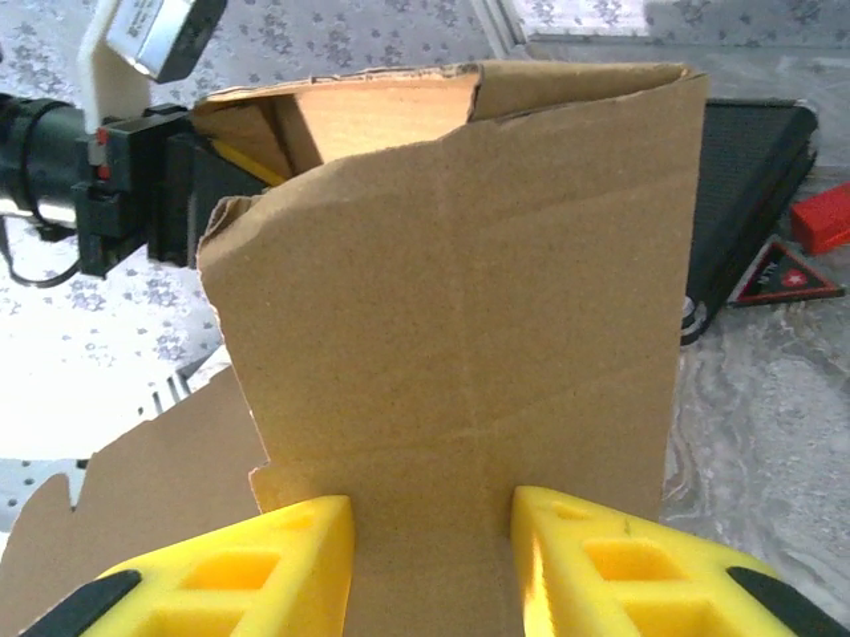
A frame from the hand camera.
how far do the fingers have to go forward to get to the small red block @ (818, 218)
approximately 29.0 centimetres

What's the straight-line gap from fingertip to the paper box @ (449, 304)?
approximately 4.0 centimetres

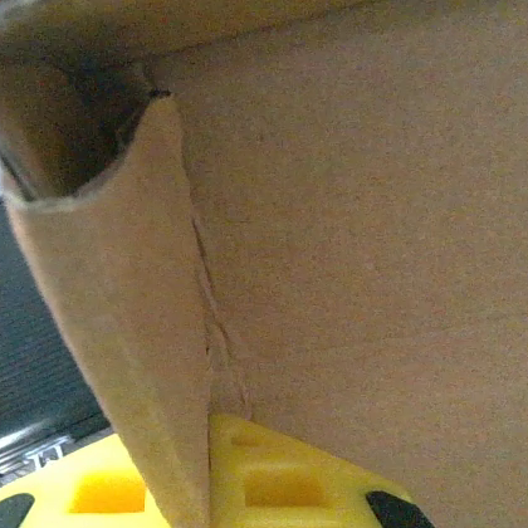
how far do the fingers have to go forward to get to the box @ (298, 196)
approximately 0.7 centimetres

